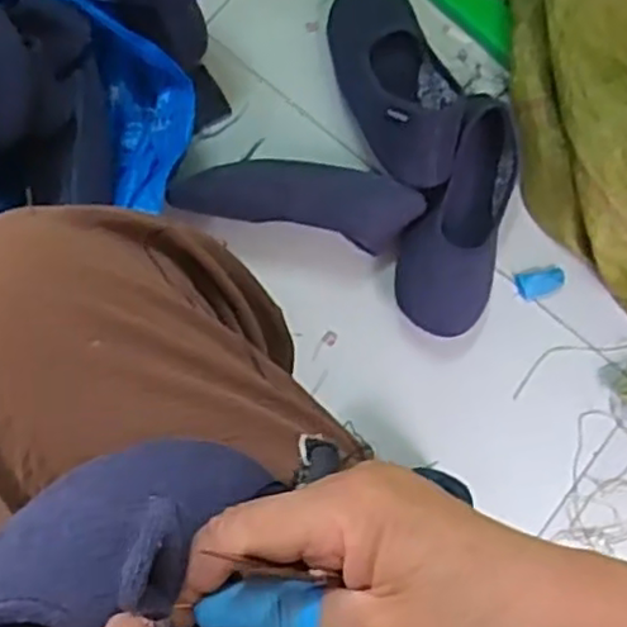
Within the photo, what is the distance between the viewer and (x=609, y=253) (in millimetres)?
860

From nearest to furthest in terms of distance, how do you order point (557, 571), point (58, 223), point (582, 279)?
point (557, 571)
point (58, 223)
point (582, 279)

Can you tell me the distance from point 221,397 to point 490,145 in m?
0.60

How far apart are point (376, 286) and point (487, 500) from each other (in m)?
0.25

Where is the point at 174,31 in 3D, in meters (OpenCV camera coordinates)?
(-0.135, -0.272, 0.790)

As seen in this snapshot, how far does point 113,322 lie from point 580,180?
2.087 ft

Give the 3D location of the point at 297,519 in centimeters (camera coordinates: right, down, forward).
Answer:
(-0.5, 6.2, 23.8)

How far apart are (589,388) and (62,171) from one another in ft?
1.91

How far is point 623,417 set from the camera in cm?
86.7

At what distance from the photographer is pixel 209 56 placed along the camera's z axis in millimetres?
866

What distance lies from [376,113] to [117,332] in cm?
57.7

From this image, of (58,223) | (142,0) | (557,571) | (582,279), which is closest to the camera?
(557,571)

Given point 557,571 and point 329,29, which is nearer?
point 557,571

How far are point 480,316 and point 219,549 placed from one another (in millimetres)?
657

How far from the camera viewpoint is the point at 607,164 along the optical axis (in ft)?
2.67

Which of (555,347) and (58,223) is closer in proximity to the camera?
(58,223)

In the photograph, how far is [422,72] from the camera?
2.867 ft

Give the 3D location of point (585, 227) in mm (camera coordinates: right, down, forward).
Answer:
(279, -87, 854)

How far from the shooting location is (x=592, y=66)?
82.7 cm

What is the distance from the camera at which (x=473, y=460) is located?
2.721 ft

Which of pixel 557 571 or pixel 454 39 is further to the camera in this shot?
pixel 454 39

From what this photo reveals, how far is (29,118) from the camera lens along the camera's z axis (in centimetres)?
66.8

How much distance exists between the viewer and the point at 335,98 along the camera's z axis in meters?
0.86
